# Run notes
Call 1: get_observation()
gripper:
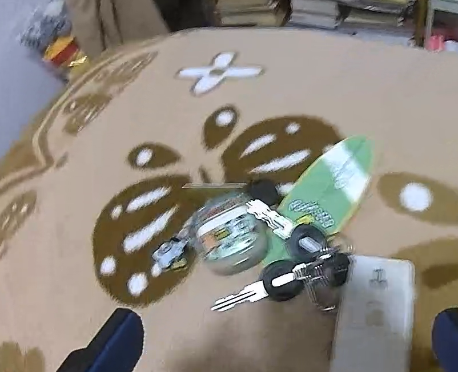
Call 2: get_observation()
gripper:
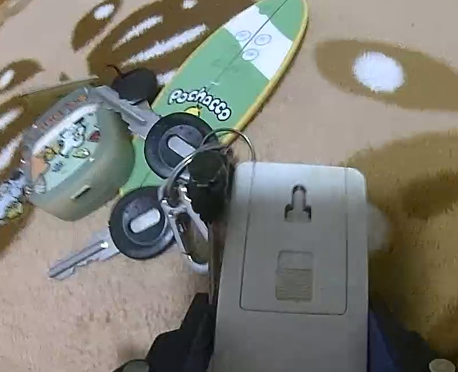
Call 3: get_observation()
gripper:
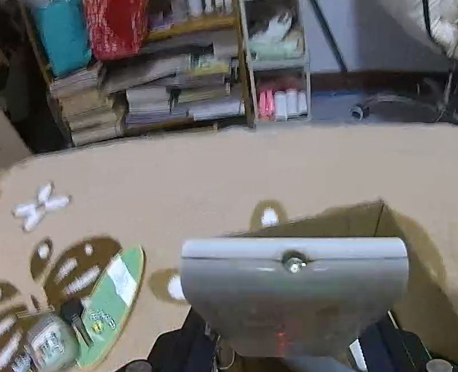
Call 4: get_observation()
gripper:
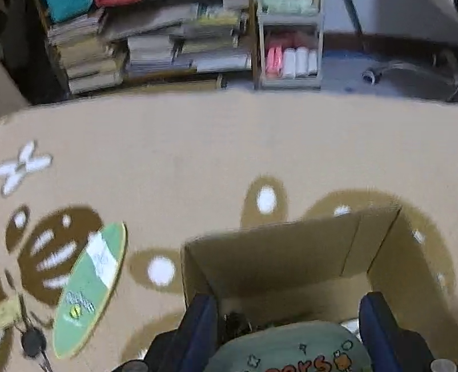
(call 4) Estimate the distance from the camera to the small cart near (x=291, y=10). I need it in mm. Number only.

916

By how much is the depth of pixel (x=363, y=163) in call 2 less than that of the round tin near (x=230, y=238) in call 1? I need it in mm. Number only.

117

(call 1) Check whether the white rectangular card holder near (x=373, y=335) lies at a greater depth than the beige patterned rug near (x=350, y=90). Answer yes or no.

No.

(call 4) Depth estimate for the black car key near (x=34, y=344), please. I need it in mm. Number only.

285

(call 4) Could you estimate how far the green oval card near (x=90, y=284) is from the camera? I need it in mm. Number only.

310

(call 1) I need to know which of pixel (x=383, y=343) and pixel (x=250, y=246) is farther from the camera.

pixel (x=250, y=246)

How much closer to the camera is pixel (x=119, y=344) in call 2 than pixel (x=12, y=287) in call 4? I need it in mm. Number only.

202

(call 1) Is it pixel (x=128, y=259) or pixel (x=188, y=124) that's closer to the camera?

pixel (x=128, y=259)

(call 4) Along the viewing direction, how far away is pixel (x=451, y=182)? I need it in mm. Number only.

340

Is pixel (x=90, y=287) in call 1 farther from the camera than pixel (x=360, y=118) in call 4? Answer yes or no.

No.

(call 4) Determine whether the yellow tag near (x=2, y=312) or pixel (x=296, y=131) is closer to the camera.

yellow tag near (x=2, y=312)

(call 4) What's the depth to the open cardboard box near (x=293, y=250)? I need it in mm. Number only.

236

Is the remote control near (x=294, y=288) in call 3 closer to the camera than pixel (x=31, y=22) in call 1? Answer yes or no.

Yes.

